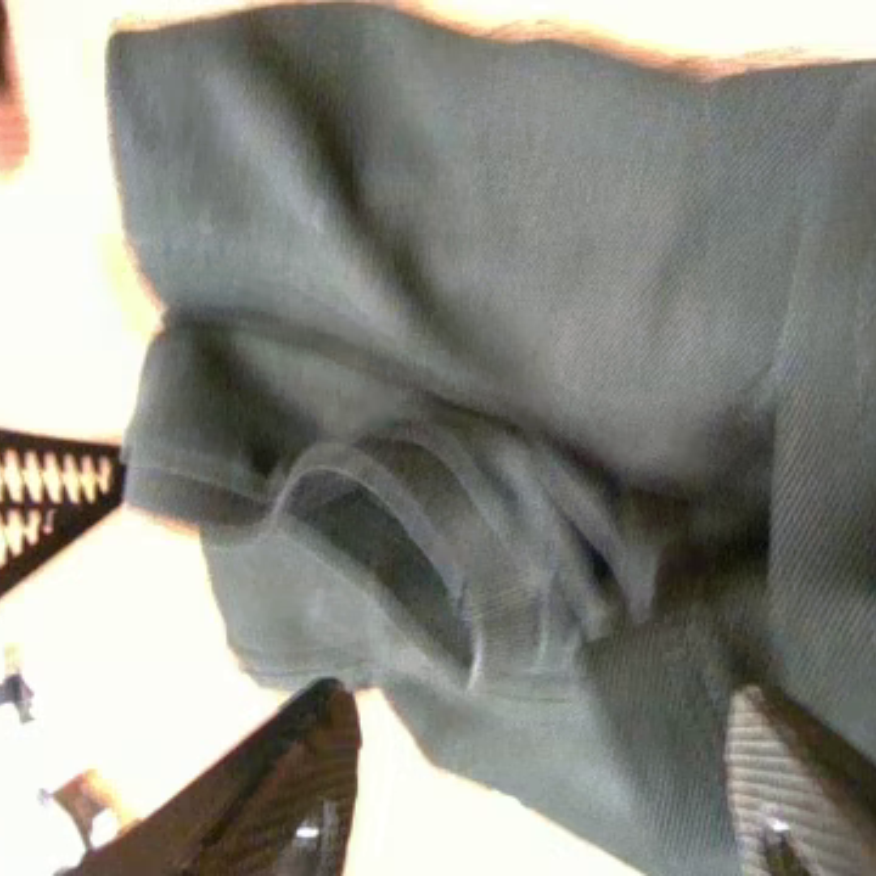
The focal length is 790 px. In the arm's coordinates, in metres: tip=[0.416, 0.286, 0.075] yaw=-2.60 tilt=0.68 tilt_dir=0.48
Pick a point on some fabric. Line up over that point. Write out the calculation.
Fabric: at (779, 380)
Where the gripper would land: (787, 512)
Gap right in the picture ≈ -0.004 m
Gap up in the picture ≈ 0.025 m
Picture right, in the arm's axes = (cos(yaw), sin(yaw)) = (cos(-2.60), sin(-2.60)) = (-0.857, -0.516)
Picture up, in the arm's axes = (-sin(yaw), cos(yaw)) = (0.516, -0.857)
Move = gap right × picture right + gap up × picture up = -0.004 × (-0.857, -0.516) + 0.025 × (0.516, -0.857) = (0.016, -0.019) m
Goal = tip + move = (0.416, 0.286) + (0.016, -0.019) = (0.432, 0.267) m
Length of the move = √(0.016² + (-0.019)²) = 0.025 m
Lined up to begin with (within 0.02 m)? 0.025 ≥ 0.02, so no
